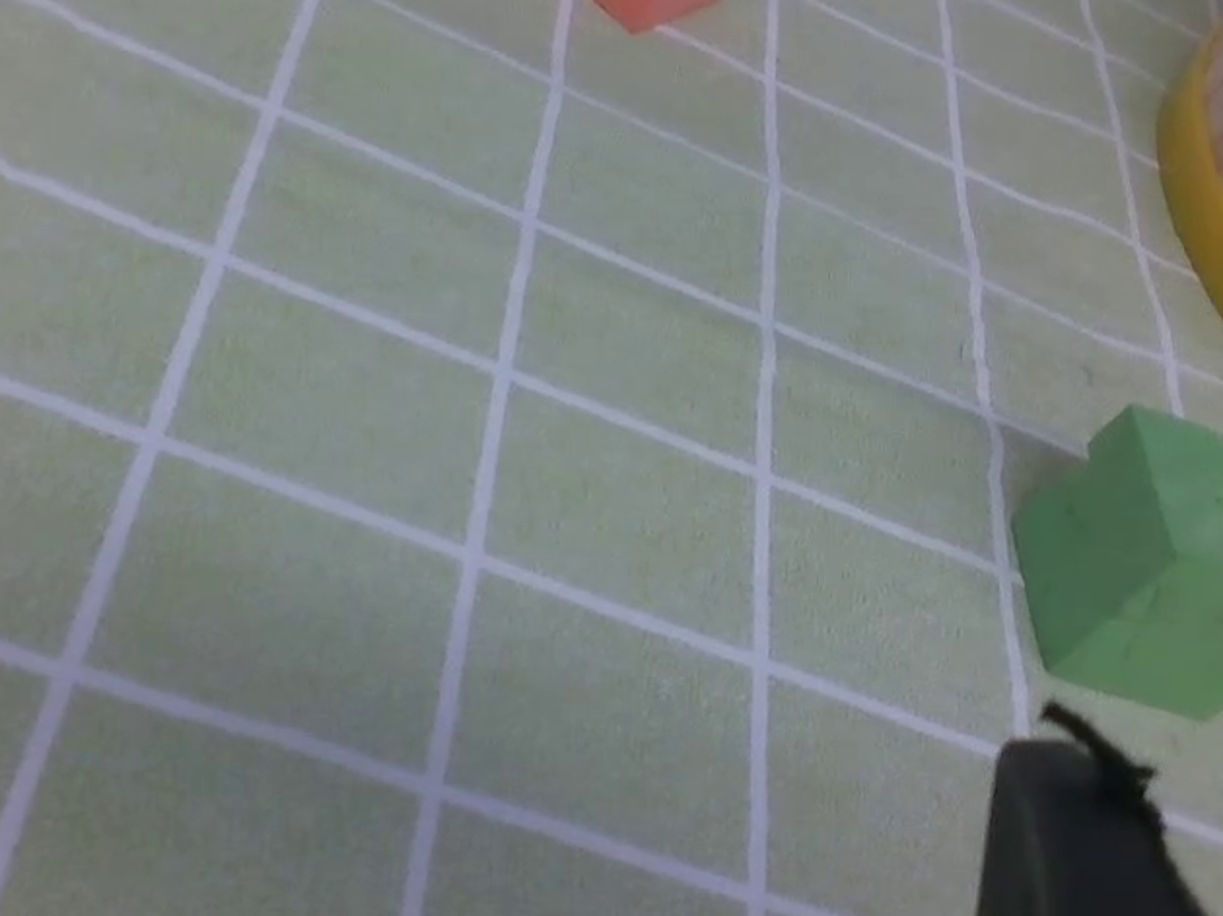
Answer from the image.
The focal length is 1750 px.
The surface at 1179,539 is 3 centimeters above the table.
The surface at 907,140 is 0 centimeters above the table.
